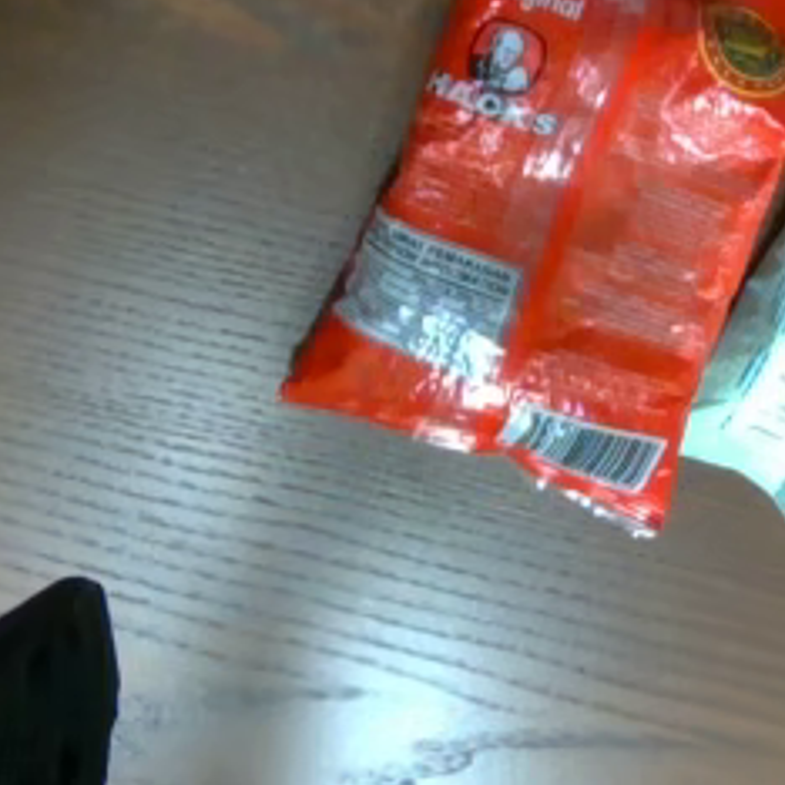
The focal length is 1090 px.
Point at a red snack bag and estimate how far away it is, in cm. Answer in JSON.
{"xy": [652, 55], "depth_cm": 25.9}
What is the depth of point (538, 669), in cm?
33.4
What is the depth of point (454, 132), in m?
0.263
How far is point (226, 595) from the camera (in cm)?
32.0
